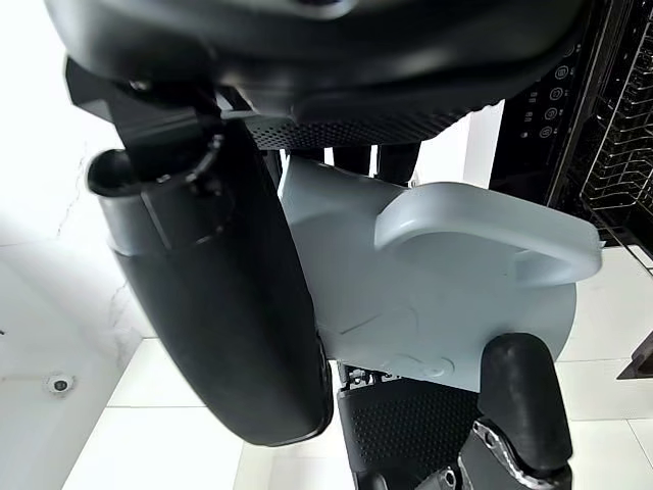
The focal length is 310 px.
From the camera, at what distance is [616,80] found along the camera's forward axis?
0.395 meters

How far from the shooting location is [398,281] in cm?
9.1

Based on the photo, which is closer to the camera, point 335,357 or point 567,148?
point 335,357

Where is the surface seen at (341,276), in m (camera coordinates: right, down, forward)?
(0.005, 0.006, 0.088)

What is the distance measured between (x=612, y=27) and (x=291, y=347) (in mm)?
528

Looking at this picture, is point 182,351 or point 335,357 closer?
point 182,351

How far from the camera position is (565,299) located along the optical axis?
9.9 centimetres

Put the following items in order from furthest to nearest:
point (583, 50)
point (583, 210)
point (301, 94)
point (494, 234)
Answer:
1. point (583, 210)
2. point (583, 50)
3. point (494, 234)
4. point (301, 94)

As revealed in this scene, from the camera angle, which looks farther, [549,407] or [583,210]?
[583,210]

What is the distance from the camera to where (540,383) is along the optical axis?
98mm

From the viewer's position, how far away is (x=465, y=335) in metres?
0.101

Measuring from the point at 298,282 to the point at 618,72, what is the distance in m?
0.552

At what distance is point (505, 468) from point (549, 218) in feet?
0.266

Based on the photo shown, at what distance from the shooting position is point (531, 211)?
0.082 m

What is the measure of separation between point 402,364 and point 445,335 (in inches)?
0.68

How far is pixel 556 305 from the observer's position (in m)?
0.099

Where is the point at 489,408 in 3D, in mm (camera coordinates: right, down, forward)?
(57, 53, 106)

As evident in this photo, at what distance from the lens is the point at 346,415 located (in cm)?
17.7

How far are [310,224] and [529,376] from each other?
0.085 m

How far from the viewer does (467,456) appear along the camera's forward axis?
0.113 metres

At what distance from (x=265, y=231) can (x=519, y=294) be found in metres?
0.083

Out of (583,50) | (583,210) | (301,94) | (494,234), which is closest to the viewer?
(301,94)

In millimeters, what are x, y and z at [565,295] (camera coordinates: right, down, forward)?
(77, 13, 98)
